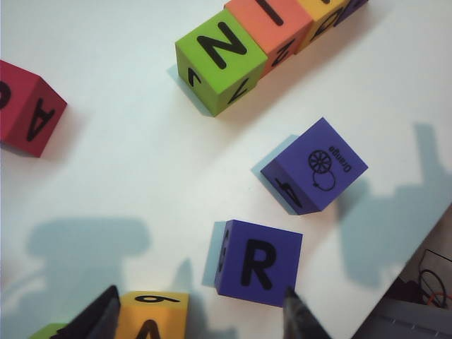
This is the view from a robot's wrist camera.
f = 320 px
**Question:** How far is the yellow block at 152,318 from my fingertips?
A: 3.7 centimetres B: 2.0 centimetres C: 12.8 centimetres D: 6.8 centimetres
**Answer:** C

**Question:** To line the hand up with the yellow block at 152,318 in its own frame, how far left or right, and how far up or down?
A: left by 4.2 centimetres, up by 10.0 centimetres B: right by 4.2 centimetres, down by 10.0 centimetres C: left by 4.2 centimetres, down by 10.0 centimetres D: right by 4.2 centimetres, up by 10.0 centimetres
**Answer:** C

